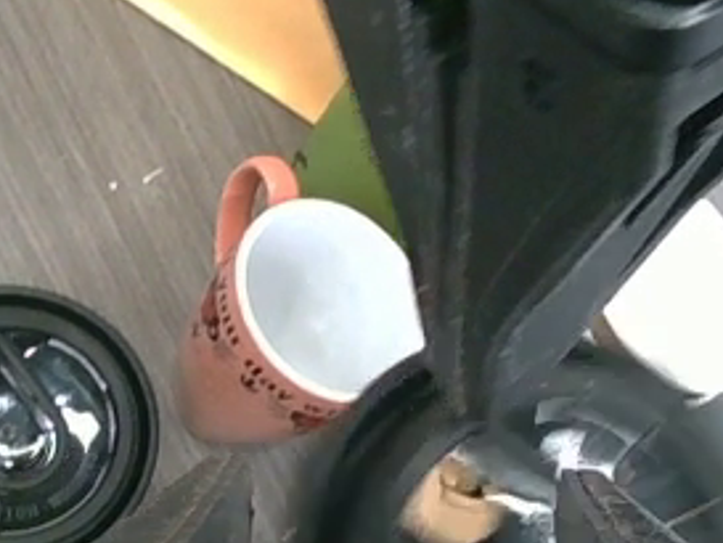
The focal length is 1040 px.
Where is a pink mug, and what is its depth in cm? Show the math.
Position in the image: (311, 308)
Edges: (276, 438), (339, 205)
Apparent size = sqrt((339 - 276)^2 + (438 - 205)^2) = 241 px
Actual size: about 7.9 cm
Distance = focal length * actual size / apparent size = 1040 * 7.9 / 241 = 34.1 cm
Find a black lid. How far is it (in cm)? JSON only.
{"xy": [3, 422], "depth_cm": 30.0}
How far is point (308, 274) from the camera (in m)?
0.33
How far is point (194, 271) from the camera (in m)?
0.40
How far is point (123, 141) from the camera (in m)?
0.41
